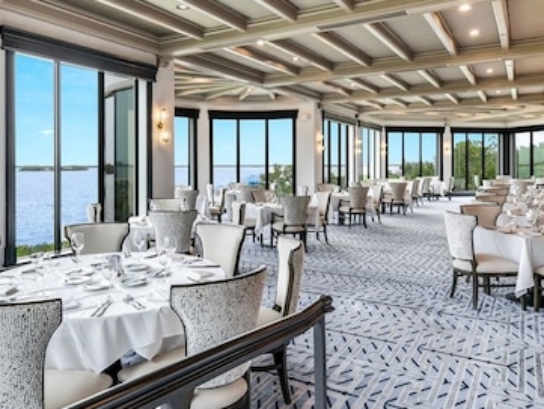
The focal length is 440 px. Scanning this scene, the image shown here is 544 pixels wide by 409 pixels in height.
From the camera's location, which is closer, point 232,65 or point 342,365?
point 342,365

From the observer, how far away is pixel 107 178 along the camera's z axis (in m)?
6.91

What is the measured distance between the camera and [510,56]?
26.0ft

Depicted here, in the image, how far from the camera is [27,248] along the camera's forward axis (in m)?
5.58

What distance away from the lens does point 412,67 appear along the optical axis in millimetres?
8697

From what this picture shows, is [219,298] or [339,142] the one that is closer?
[219,298]

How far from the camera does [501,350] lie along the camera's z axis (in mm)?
3861

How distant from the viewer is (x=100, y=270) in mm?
3081

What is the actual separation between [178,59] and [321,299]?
685cm

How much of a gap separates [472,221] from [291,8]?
3558 millimetres

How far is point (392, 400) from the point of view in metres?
3.04

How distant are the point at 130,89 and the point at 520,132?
1936 cm

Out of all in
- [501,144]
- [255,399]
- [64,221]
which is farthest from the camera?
[501,144]

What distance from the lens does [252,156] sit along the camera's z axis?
14.5m

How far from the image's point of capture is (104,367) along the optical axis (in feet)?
7.31

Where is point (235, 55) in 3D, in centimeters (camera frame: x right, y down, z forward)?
(-72, -292, 839)

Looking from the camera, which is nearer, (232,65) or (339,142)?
(232,65)

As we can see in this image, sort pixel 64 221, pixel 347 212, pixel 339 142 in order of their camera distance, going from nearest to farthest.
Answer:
1. pixel 64 221
2. pixel 347 212
3. pixel 339 142

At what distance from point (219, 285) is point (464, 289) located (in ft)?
15.0

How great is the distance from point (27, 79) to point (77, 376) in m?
4.60

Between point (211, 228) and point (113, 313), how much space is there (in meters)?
1.76

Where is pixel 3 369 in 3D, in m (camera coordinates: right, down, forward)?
(-1.06, 0.64, 1.72)

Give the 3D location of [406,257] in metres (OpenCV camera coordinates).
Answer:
(2.21, 0.85, 7.67)
